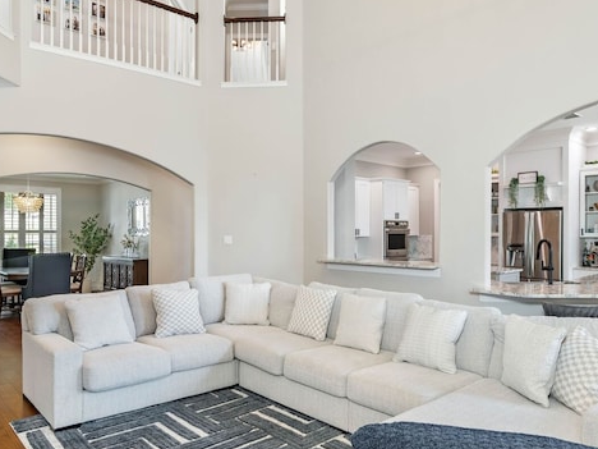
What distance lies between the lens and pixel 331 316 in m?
4.13

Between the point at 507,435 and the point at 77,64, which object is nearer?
the point at 507,435

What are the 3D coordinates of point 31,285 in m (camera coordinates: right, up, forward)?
(-3.93, -0.91, 7.04)

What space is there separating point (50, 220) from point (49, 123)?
7.01 metres

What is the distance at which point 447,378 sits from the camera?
3.02m

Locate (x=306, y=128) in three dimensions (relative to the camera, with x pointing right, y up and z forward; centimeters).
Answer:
(10, 129, 656)

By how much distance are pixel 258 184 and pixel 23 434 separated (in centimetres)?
410

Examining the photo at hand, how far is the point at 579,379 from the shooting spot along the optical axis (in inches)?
97.0

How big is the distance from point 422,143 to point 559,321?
2.75 meters

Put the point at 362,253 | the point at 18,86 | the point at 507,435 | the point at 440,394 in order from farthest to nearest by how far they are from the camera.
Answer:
1. the point at 362,253
2. the point at 18,86
3. the point at 440,394
4. the point at 507,435

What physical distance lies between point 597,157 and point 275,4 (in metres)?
5.69

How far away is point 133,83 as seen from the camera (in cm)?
584

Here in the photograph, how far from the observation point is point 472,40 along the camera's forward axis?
4.79 m

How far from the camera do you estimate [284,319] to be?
4.56m

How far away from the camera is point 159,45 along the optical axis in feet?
23.0

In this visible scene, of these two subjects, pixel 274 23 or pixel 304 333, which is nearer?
pixel 304 333

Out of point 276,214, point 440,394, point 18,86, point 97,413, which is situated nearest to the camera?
point 440,394

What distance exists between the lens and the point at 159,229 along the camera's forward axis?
7.93m

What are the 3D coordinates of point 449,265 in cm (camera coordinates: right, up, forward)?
(155, -42, 493)

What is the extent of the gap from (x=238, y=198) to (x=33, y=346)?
337 centimetres

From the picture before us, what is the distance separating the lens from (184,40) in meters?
6.49

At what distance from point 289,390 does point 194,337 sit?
104 cm

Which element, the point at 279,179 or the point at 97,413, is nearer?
the point at 97,413
